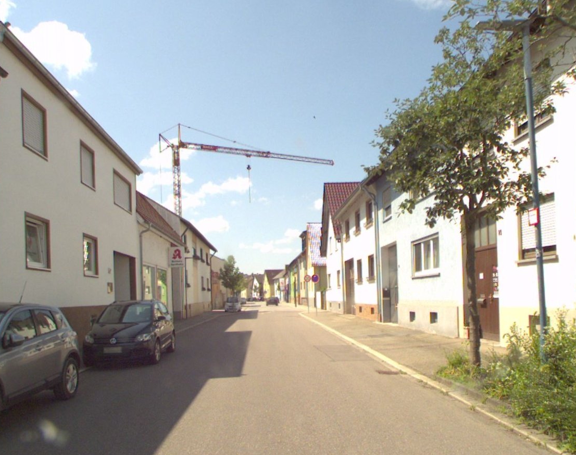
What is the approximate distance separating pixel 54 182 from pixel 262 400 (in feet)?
33.7

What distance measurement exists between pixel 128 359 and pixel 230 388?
4224mm

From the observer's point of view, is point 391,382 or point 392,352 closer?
point 391,382

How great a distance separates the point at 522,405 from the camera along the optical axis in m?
5.52

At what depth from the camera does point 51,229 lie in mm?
13915

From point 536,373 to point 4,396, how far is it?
20.6ft

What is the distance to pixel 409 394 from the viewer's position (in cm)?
736

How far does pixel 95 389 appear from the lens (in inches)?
340

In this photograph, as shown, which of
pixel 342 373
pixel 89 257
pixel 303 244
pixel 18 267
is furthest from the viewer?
pixel 303 244

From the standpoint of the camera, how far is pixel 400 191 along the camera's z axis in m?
9.67

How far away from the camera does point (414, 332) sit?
17.4m

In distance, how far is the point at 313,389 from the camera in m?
7.89

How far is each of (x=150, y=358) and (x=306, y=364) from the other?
3.80m

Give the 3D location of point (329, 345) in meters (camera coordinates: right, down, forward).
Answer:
(1.25, 3.54, 14.87)

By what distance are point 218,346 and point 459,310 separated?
24.0ft

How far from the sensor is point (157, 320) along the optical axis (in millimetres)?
12654

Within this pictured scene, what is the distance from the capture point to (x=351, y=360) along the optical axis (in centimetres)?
1157

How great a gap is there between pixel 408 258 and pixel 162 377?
12.6 meters

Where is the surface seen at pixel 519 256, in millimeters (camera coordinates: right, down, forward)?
(5252, 700, 11590)

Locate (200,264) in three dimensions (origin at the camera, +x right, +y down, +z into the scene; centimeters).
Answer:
(-836, 362, 4770)

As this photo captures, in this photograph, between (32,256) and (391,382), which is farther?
(32,256)

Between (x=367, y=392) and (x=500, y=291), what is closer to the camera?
(x=367, y=392)

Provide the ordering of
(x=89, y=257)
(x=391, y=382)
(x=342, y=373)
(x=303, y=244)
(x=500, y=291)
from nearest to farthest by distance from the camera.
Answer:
1. (x=391, y=382)
2. (x=342, y=373)
3. (x=500, y=291)
4. (x=89, y=257)
5. (x=303, y=244)
